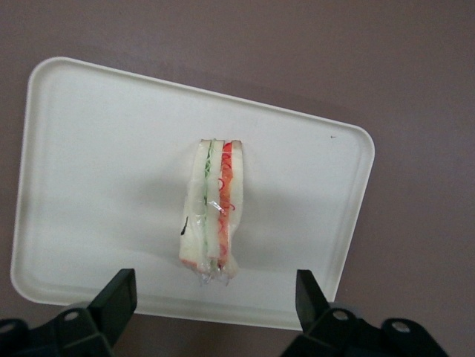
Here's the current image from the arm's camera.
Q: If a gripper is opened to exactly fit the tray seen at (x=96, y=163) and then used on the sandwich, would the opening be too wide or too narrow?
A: too wide
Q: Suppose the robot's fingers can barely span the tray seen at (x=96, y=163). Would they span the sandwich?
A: yes
